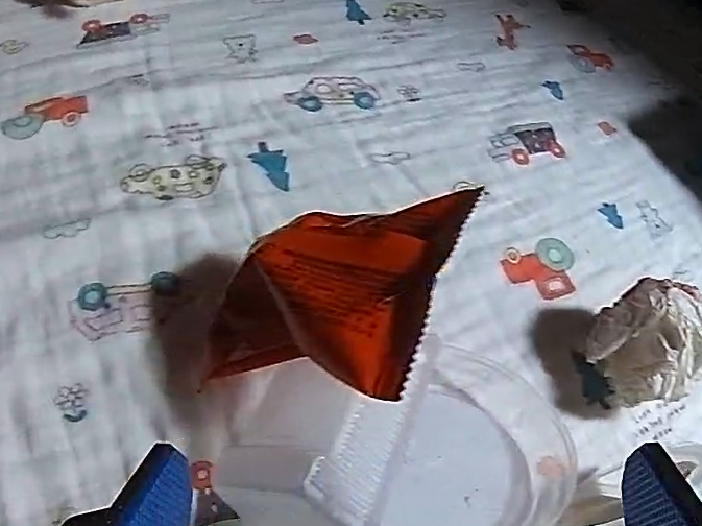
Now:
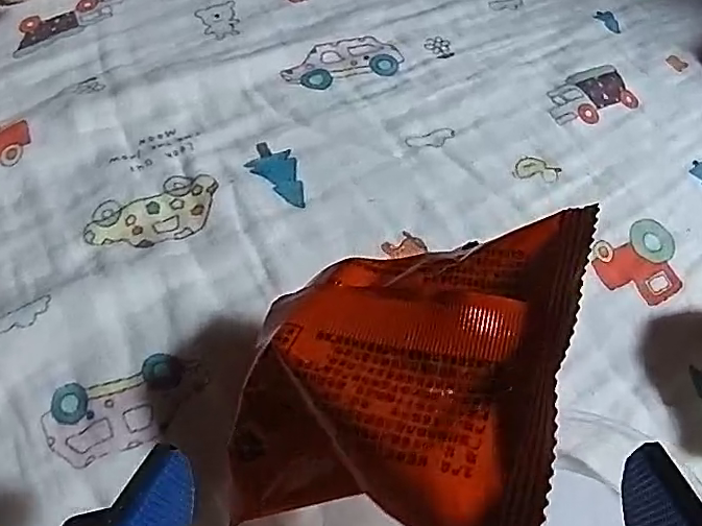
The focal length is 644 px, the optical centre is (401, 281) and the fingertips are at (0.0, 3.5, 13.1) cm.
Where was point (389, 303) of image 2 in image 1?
[335, 237]
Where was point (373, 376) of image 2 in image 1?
[318, 276]
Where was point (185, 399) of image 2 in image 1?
[180, 305]
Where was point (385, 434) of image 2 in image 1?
[319, 307]
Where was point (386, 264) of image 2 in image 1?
[338, 218]
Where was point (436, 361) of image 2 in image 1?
[360, 271]
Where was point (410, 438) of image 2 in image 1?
[336, 310]
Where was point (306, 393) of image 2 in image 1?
[270, 282]
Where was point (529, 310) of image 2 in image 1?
[425, 245]
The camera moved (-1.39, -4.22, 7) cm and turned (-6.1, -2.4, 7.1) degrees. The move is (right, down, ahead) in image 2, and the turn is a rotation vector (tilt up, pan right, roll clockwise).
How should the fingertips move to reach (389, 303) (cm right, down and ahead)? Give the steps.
Same point in image 1: (335, 237)
Lens distortion: small
Without the rotation = (335, 237) rotated by (6.1, 2.4, -7.1) degrees = (352, 175)
Disparity in y = 175 − 303 = -128 px
Pixels from centre = 175 − 281 = -106 px
Depth = (focal length × move down − pixels from centre × move ahead) ÷ disparity = (644 × (-4.22) − (-106) × 7) ÷ (-128) = (-2717.68 − (-742)) ÷ (-128) = -1975.68 ÷ (-128) = 15.4 cm
Right of the camera = (x − centre x) × depth ÷ focal length = (389 − 401) × 15.4 ÷ 644 = -0.3 cm
Down from the camera = (y − centre y) × depth ÷ focal length = (303 − 281) × 15.4 ÷ 644 = 0.5 cm
From the fingertips = (right, down, depth) − fingertips = (-0.3, 0.5, 15.4) − (0.0, 3.5, 13.1) = (-0.3, -3.0, 2.3) cm
Between the fingers? no
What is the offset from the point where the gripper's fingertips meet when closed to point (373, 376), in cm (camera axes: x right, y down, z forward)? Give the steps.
Same point in image 1: (318, 276)
Lens distortion: small
Without the rotation = (318, 276) rotated by (6.1, 2.4, -7.1) degrees = (341, 216)
Disparity in y = 216 − 376 = -160 px
Pixels from centre = 216 − 281 = -65 px
Depth = (focal length × move down − pixels from centre × move ahead) ÷ disparity = (644 × (-4.22) − (-65) × 7) ÷ (-160) = (-2717.68 − (-455)) ÷ (-160) = -2262.68 ÷ (-160) = 14.1 cm
Right of the camera = (x − centre x) × depth ÷ focal length = (373 − 401) × 14.1 ÷ 644 = -0.6 cm
Down from the camera = (y − centre y) × depth ÷ focal length = (376 − 281) × 14.1 ÷ 644 = 2.1 cm
From the fingertips = (right, down, depth) − fingertips = (-0.6, 2.1, 14.1) − (0.0, 3.5, 13.1) = (-0.6, -1.4, 1.0) cm
Between the fingers? maybe
